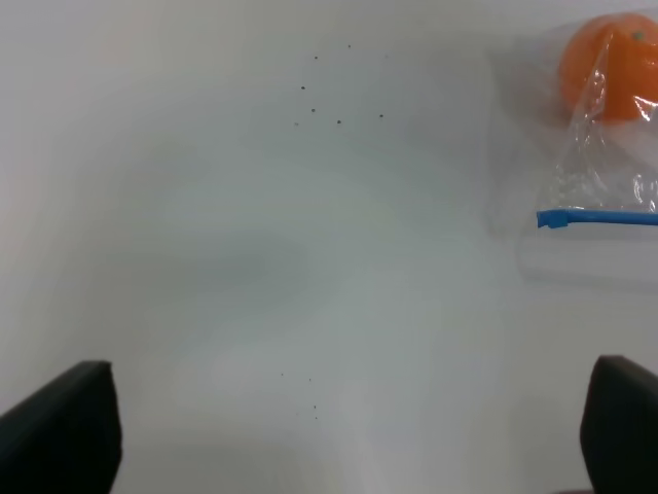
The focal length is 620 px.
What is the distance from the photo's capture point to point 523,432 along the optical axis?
329 mm

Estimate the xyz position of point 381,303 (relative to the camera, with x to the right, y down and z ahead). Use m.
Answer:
(0.033, 0.037, 0.385)

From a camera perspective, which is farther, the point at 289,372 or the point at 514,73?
the point at 514,73

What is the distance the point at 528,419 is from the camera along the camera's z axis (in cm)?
33.3

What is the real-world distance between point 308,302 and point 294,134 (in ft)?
0.470

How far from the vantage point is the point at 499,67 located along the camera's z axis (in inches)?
19.63

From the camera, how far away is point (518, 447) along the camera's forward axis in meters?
0.325

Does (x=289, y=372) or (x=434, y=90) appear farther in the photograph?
(x=434, y=90)

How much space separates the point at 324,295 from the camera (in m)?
0.392

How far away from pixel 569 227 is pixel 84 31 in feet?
1.414

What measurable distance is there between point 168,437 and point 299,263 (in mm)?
131

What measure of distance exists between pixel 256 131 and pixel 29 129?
178mm

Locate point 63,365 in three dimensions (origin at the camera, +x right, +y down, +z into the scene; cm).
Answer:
(-15.9, 7.4, 37.7)

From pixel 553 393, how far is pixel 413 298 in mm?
94

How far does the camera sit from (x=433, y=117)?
1.549 feet

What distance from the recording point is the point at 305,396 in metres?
0.352

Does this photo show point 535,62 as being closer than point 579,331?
No

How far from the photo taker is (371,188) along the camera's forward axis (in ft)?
1.441

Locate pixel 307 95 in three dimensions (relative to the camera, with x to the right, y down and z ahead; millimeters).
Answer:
(-16, -115, 490)

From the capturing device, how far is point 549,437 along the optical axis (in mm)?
326

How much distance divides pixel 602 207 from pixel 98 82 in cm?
39.3
